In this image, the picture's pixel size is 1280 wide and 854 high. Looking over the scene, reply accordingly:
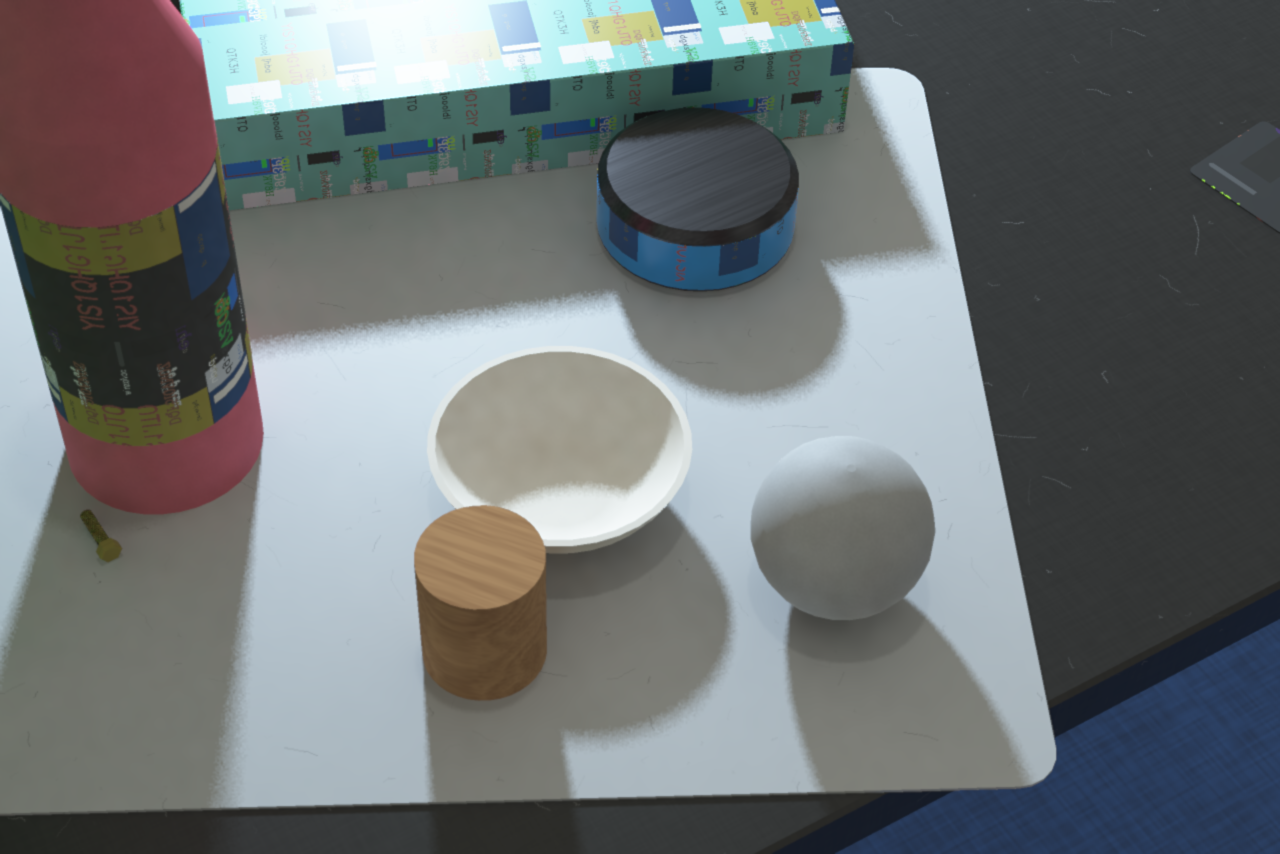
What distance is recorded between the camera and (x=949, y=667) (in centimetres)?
79.3

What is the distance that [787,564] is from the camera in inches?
30.31

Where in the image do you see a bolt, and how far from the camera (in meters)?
(103, 542), 0.812 meters

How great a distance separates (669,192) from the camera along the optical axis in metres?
0.906

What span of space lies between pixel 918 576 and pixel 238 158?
0.346 metres

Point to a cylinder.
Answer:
[482, 601]

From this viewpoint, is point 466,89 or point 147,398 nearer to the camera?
point 147,398

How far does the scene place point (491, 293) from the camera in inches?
35.97

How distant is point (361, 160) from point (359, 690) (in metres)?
0.261

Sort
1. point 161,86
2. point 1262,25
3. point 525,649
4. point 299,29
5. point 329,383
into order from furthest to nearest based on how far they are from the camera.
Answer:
point 1262,25, point 299,29, point 329,383, point 525,649, point 161,86

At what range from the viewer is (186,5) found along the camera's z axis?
0.954 meters

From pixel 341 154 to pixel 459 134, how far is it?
51mm

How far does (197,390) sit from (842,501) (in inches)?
9.29

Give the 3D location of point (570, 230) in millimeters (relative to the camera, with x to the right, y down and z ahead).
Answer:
(-30, -84, 940)

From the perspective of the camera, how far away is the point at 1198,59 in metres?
1.028

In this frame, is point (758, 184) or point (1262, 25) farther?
point (1262, 25)

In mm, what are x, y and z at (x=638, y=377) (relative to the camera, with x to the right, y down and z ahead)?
(-1, -19, 846)

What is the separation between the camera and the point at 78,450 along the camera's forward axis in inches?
32.20

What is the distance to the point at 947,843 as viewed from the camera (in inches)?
70.89
